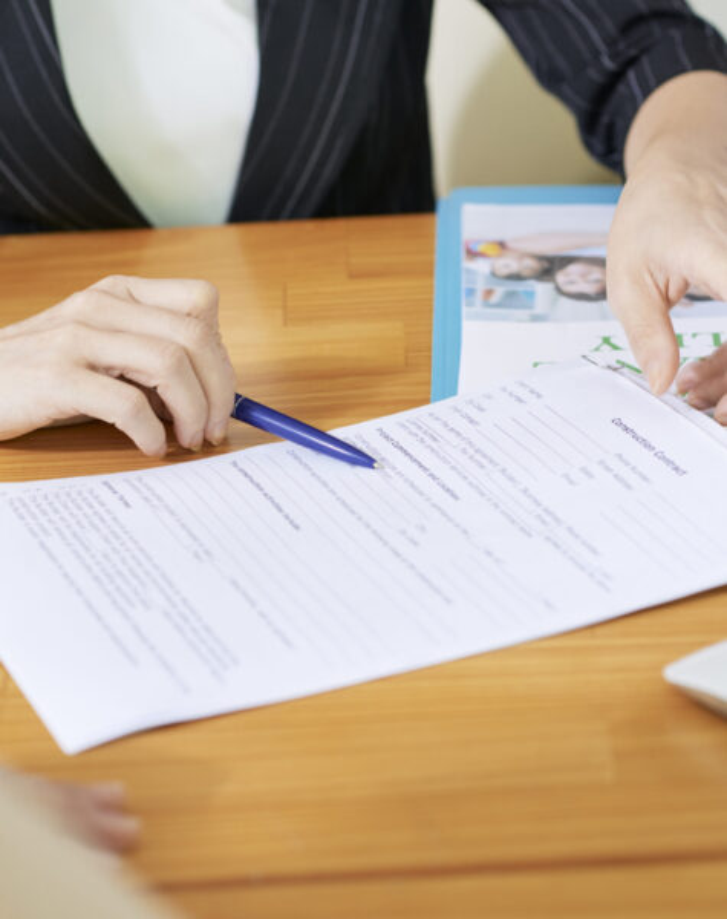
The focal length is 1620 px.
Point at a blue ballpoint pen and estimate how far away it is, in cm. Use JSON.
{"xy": [297, 432], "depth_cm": 94.1}
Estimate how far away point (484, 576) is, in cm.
82.7
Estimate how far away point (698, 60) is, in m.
1.241
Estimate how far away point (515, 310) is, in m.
1.134
